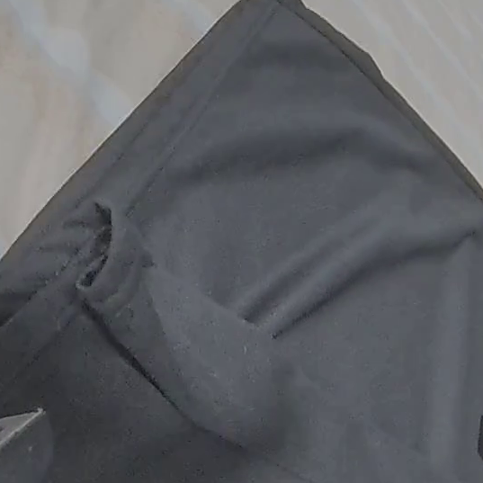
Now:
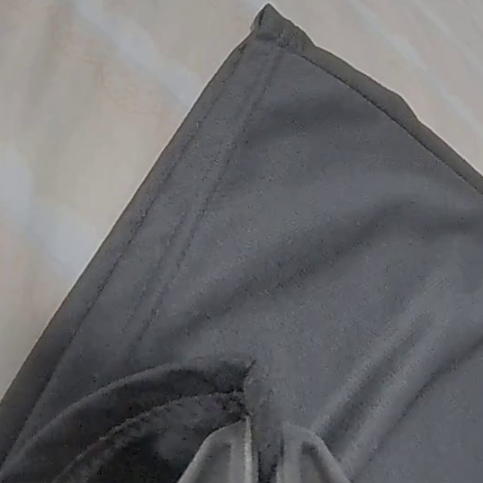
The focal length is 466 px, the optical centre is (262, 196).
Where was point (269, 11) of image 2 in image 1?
out of view
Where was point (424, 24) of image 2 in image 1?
[401, 9]
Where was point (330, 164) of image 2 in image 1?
[307, 92]
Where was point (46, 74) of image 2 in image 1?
out of view
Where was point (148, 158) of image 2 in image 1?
[172, 61]
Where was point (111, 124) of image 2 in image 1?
[147, 33]
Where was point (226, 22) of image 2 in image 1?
out of view
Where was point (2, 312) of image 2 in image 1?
[59, 140]
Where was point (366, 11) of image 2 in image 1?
out of view
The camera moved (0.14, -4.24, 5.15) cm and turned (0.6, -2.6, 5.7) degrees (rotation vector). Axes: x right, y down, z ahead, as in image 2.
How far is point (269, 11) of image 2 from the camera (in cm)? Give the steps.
In image 1: out of view, so can't triangulate
Depth by eye ≈ 21.5 cm
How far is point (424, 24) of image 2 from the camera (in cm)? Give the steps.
In image 1: (401, 9)
Lens distortion: too large to triangulate
Depth by eye ≈ 32.0 cm
